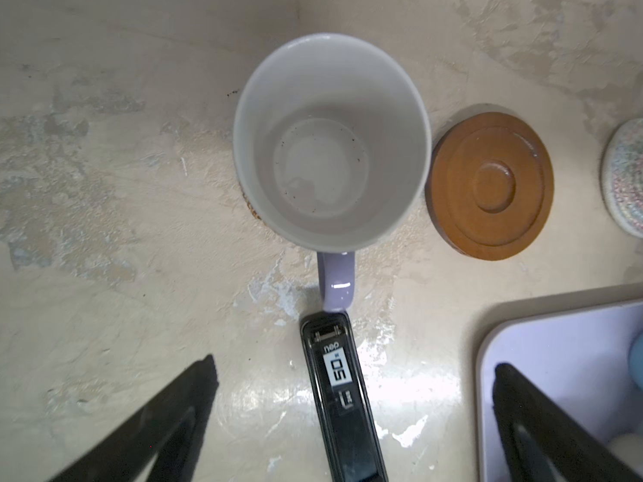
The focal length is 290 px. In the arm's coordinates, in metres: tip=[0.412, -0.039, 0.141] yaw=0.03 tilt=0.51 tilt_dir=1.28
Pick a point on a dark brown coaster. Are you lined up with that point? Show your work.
Dark brown coaster: pixel (491, 173)
Going straight down, the gripper lands at: (320, 289)
Error right in the image ≈ 0.138 m
Error up in the image ≈ 0.084 m
Image right, in the arm's axes = (cos(yaw), sin(yaw)) = (cos(0.03), sin(0.03)) = (1.000, 0.030)
Image up, in the arm's axes = (-sin(yaw), cos(yaw)) = (-0.030, 1.000)
Move = error right * image right + error up * image up = 0.138 * (1.000, 0.030) + 0.084 * (-0.030, 1.000) = (0.135, 0.088) m
New position = tip + move = (0.412, -0.039) + (0.135, 0.088) = (0.547, 0.049) m
Length of the move = sqrt(0.135^2 + 0.088^2) = 0.161 m
Lined up (within 0.02 m)? 0.161 >= 0.02, so no
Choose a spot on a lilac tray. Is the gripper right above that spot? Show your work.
Lilac tray: pixel (566, 349)
Going straight down, the gripper lands at: (320, 289)
Error right in the image ≈ 0.216 m
Error up in the image ≈ -0.060 m
Image right, in the arm's axes = (cos(yaw), sin(yaw)) = (cos(0.03), sin(0.03)) = (1.000, 0.030)
Image up, in the arm's axes = (-sin(yaw), cos(yaw)) = (-0.030, 1.000)
Move = error right * image right + error up * image up = 0.216 * (1.000, 0.030) + (-0.060) * (-0.030, 1.000) = (0.218, -0.054) m
New position = tip + move = (0.412, -0.039) + (0.218, -0.054) = (0.630, -0.093) m
Length of the move = sqrt(0.218^2 + (-0.054)^2) = 0.225 m
Lined up (within 0.02 m)? 0.225 >= 0.02, so no
